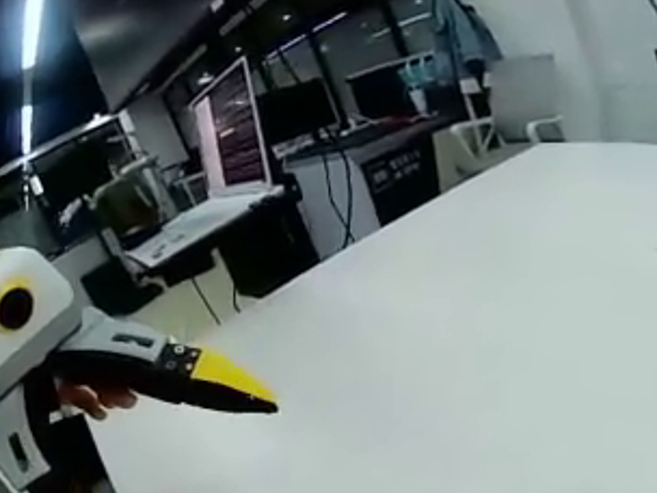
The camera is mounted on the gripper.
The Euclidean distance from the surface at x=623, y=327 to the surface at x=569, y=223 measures 0.266 m.
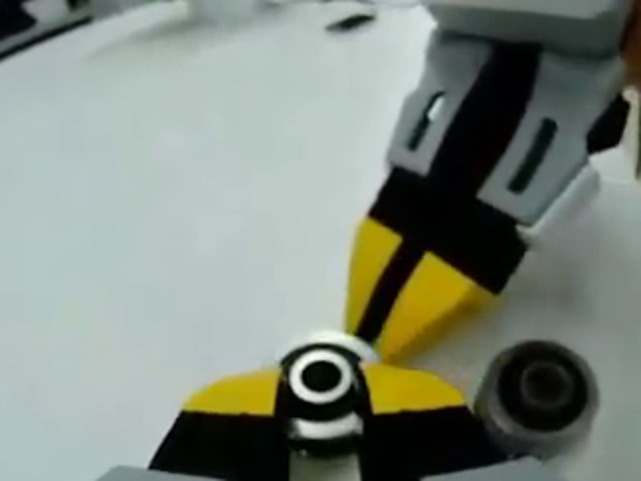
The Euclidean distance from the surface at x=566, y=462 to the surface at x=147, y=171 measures 0.292 m.
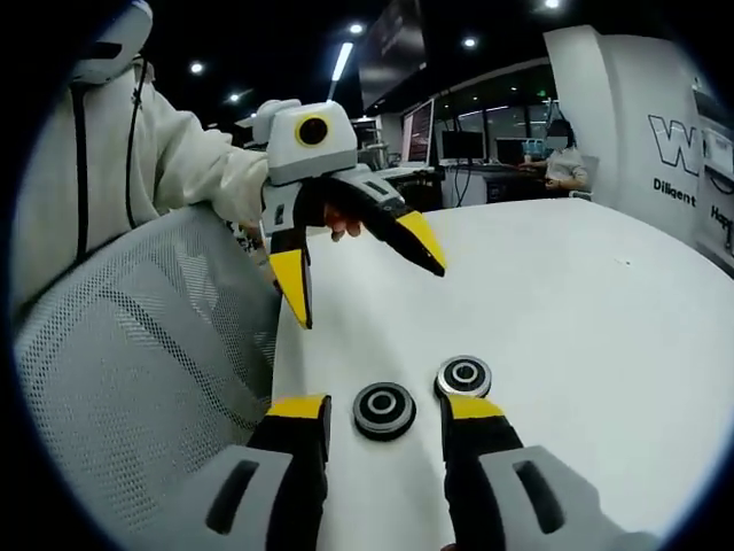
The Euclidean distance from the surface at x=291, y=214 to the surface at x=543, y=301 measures 0.286 m.
